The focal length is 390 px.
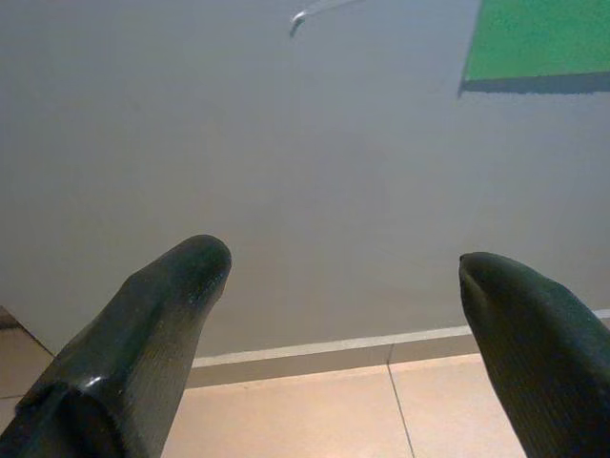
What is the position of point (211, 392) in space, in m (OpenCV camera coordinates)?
(-0.208, 0.354, 0.838)

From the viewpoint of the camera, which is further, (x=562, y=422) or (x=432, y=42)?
(x=432, y=42)

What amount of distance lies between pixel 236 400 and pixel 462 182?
2.082ft

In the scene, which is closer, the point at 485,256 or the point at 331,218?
the point at 485,256

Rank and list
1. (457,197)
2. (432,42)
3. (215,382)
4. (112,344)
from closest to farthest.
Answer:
(112,344) < (432,42) < (457,197) < (215,382)

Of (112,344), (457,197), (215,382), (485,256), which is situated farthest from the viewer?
(215,382)

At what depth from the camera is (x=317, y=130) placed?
0.453 metres

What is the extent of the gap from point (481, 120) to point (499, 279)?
43.6 centimetres

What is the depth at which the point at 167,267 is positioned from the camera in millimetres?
80

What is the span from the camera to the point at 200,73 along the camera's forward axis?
0.394 meters

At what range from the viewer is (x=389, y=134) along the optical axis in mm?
465

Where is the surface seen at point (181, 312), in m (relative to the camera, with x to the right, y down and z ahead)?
(-0.024, 0.016, 0.074)

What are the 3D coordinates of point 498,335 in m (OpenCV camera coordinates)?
(0.040, 0.022, 0.081)

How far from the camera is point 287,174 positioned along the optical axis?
49.3 centimetres

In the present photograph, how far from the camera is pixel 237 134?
1.467ft

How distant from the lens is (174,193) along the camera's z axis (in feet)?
1.629

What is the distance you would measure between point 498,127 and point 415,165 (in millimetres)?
107

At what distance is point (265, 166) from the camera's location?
0.481m

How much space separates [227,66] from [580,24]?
36.1 cm

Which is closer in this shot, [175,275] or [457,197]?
[175,275]

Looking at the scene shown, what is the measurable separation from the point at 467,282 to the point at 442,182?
1.506 feet

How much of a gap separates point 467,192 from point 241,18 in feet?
1.209

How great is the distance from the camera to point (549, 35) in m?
0.397
